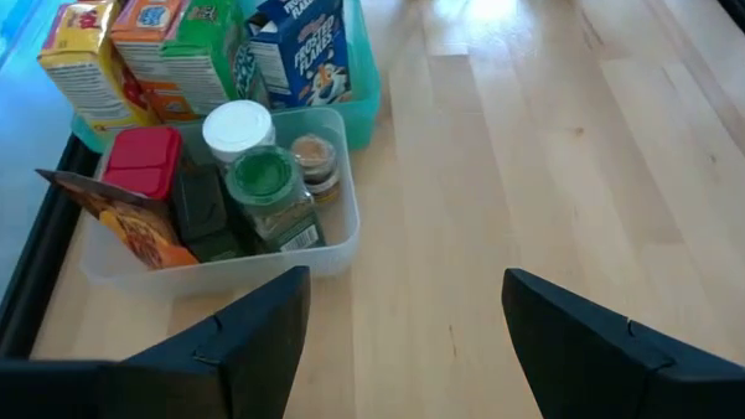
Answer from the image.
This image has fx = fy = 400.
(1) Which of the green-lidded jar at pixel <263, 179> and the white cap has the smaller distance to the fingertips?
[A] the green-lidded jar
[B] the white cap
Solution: A
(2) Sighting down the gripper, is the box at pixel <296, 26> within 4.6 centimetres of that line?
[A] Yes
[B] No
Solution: B
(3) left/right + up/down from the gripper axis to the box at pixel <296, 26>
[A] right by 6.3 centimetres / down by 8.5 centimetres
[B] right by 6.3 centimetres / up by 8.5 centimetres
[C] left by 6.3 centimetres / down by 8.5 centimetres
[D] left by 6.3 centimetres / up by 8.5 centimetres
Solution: D
